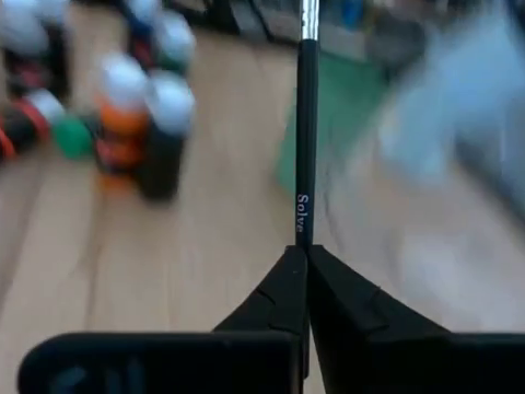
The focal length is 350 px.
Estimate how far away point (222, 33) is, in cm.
59.6
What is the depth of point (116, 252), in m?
0.25
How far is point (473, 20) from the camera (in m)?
0.37
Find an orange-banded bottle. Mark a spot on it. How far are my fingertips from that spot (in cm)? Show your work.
Where the fingertips would meet: pixel (303, 259), depth ≈ 10.9 cm
Orange-banded bottle: pixel (119, 136), depth ≈ 25.4 cm
Ahead = object depth − fingertip depth = 25.4 − 10.9 = 14.5 cm
Right of the fingertips ≈ -11.8 cm
Down from the fingertips ≈ -6.4 cm
Total distance = √(ahead² + right² + down²) = √(14.5² + (-11.8)² + (-6.4)²) = 19.8 cm
